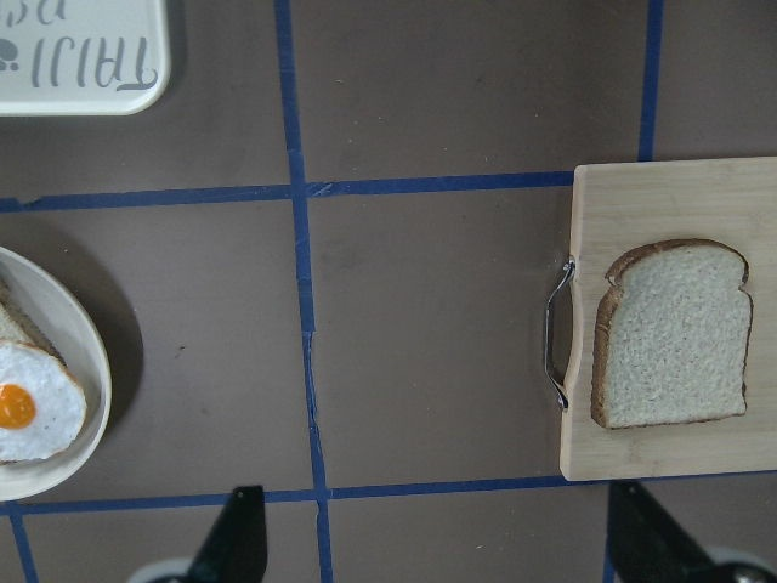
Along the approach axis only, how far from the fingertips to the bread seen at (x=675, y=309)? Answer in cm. 23.2 cm
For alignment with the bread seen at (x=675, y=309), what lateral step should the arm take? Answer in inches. right 7.2 in
